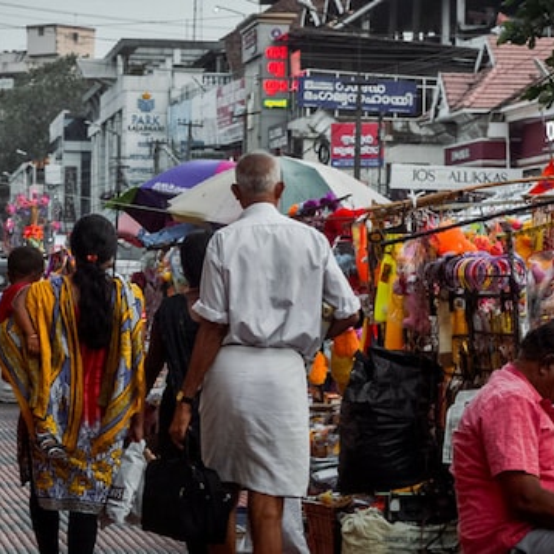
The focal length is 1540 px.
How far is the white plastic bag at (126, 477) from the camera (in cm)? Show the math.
Opposite edges: (143, 440), (117, 524)
Physical size ≈ 39.9 cm
Size in pixels = √((143 - 117)² + (524 - 440)²) = 88 px
Distance = focal length · physical size / size in pixels = 1540 · 39.9 / 88 = 698.2 cm
